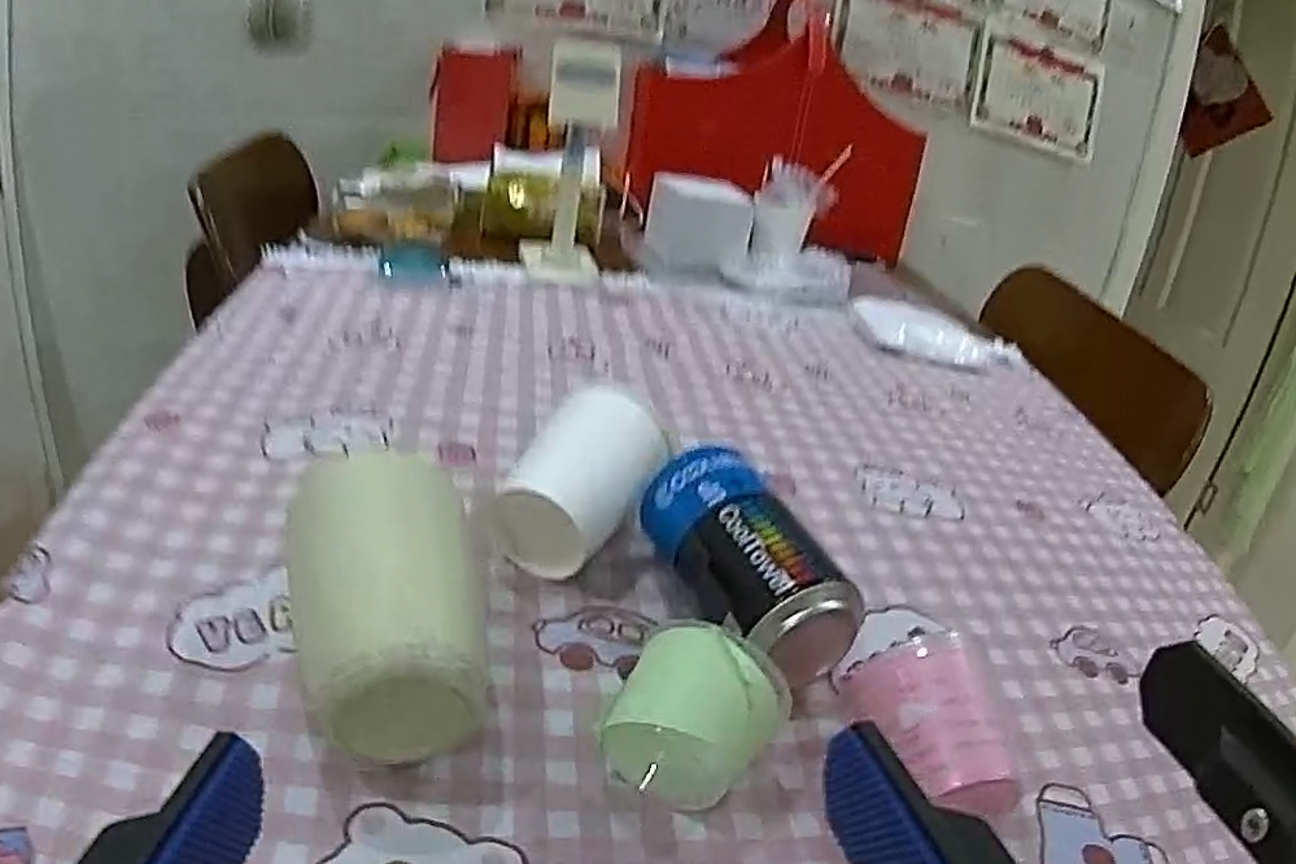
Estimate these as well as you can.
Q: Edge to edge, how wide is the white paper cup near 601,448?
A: 5.7 cm.
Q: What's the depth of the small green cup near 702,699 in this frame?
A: 26.7 cm.
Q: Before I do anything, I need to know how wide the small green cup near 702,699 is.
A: 5.4 cm.
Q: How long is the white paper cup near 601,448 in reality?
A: 10.4 cm.
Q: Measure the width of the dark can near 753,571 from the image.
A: 5.6 cm.
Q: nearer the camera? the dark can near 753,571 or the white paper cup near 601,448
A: The dark can.
